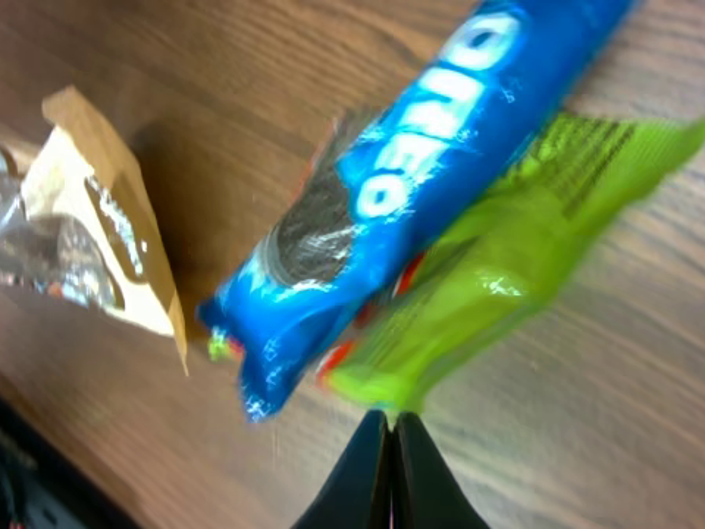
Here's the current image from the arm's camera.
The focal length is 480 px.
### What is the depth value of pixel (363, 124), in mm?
249 millimetres

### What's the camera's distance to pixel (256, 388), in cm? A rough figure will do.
16 centimetres

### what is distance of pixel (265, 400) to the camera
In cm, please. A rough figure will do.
16 centimetres

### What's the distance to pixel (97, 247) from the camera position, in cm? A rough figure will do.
27 centimetres

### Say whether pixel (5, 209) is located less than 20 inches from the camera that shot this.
yes

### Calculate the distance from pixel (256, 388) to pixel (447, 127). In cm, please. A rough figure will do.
10 centimetres

